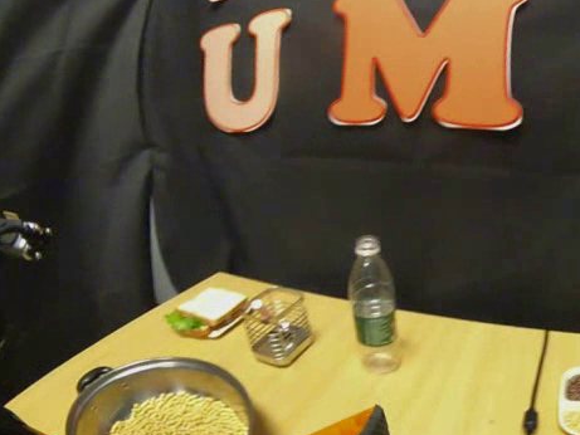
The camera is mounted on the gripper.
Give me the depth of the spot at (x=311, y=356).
599 mm
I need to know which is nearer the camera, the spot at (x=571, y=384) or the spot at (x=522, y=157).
the spot at (x=571, y=384)
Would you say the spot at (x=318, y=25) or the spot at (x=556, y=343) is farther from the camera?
the spot at (x=318, y=25)
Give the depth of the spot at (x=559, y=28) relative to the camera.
418 mm
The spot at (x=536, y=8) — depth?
429 mm
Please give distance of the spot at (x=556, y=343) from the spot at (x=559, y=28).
549 mm
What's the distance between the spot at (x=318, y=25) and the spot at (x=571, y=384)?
760 mm
